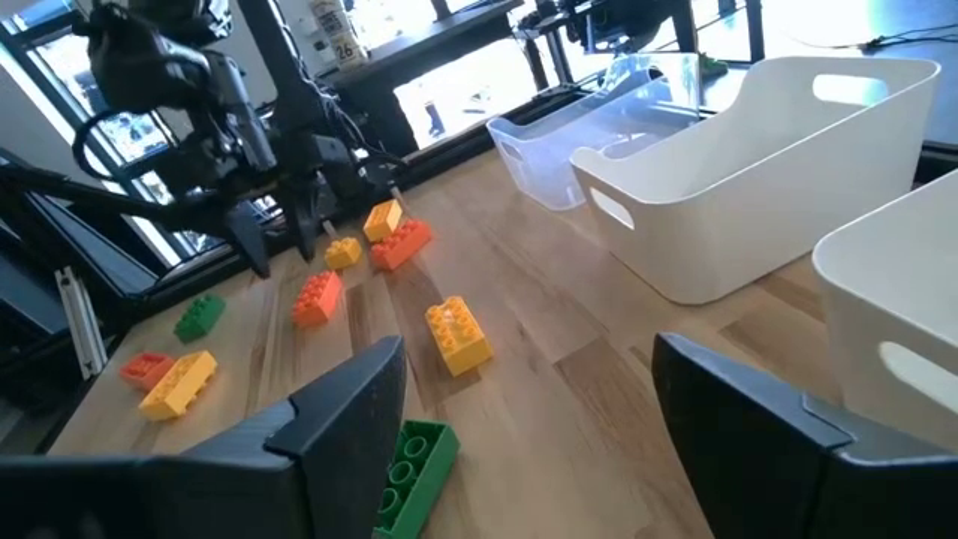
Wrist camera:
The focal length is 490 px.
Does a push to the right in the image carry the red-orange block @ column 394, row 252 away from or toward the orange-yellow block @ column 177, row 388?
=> away from
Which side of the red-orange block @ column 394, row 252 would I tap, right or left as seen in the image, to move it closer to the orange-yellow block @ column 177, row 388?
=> right
